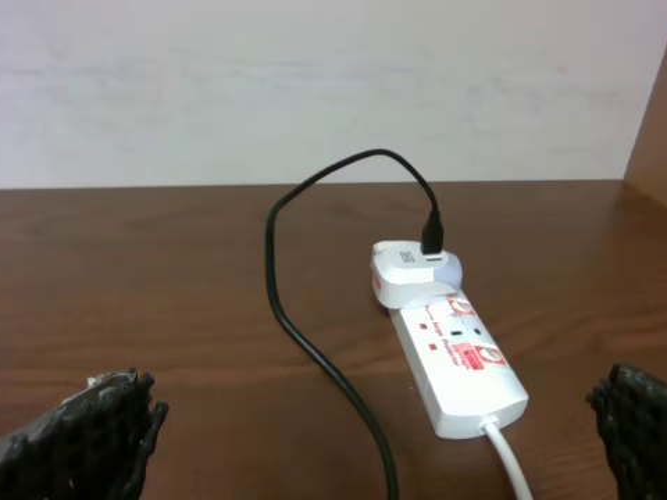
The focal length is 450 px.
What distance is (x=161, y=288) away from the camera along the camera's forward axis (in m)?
0.409

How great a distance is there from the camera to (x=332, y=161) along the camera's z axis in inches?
23.96

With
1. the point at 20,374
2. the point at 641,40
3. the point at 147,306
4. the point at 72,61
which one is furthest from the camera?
the point at 641,40

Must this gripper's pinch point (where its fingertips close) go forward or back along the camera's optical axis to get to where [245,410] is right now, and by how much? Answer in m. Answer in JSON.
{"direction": "forward", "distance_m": 0.201}

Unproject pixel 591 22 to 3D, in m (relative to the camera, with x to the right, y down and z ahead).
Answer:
(0.344, -0.303, 0.572)

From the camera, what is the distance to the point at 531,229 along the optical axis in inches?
20.85

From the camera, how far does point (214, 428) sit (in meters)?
0.283

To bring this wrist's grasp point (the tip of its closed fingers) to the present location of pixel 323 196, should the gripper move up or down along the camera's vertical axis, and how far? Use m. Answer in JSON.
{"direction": "up", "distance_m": 0.104}

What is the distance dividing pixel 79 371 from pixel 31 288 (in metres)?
0.127

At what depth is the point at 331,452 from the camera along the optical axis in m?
0.270

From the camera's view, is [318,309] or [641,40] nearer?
[318,309]

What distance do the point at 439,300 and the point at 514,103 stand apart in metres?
0.389

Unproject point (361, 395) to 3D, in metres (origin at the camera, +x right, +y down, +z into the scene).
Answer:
(0.020, 0.099, 0.306)

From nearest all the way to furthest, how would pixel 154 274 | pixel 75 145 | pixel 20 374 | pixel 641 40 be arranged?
pixel 20 374 < pixel 154 274 < pixel 75 145 < pixel 641 40

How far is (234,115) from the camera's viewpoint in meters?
0.562

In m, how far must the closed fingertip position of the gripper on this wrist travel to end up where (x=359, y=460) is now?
0.192

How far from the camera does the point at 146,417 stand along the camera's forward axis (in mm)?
97

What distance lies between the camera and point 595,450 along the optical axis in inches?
10.69

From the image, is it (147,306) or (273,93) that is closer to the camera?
(147,306)

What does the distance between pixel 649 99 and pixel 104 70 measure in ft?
2.395

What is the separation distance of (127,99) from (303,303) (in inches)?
13.26

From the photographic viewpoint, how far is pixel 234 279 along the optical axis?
0.422 metres

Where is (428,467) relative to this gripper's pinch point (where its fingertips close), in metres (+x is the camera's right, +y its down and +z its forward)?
(0.050, 0.093, 0.166)

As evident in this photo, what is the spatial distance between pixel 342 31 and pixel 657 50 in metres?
0.454

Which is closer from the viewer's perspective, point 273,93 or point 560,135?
point 273,93

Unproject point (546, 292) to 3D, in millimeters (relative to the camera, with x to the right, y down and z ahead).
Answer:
(205, 41, 418)

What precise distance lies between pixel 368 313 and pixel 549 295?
0.178 m
